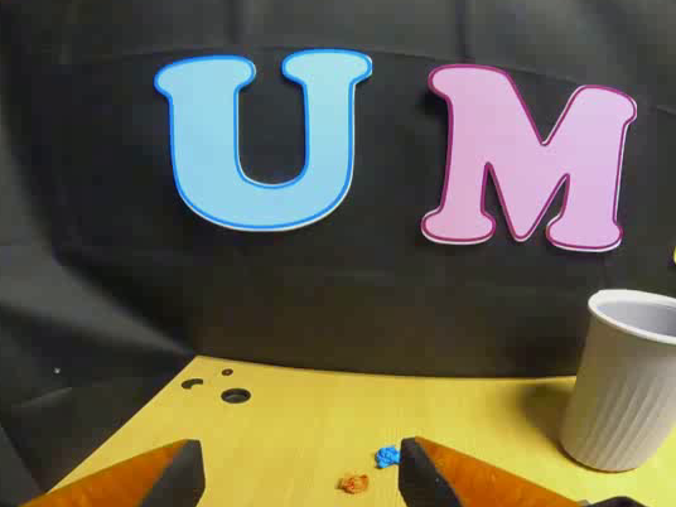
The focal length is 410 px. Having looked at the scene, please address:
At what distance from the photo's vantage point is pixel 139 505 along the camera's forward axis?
0.279 ft

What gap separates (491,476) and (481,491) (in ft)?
0.035

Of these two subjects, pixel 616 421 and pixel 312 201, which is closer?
pixel 616 421

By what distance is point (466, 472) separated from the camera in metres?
0.116

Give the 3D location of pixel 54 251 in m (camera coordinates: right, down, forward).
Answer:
(-0.599, -0.009, 0.706)

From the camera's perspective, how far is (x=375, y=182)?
1.989ft

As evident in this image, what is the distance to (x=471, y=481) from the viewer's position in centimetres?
11.0

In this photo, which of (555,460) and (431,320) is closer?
(555,460)

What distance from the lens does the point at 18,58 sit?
56.8cm

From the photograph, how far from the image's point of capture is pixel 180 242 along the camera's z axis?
0.669 meters

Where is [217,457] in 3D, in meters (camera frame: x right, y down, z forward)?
(-0.161, 0.325, 0.480)

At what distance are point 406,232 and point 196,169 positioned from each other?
1.169 feet

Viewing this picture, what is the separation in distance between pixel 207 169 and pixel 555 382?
0.782 meters

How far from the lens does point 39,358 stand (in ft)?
2.135

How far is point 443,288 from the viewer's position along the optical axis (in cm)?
64.3

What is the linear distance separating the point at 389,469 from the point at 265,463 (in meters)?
0.170

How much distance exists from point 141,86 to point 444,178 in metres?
0.532

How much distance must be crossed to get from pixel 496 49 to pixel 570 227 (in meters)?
0.337

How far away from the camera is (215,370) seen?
29.00 inches

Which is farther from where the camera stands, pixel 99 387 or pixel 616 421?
pixel 99 387

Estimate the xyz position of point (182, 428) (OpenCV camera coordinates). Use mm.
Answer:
(-236, 309, 538)
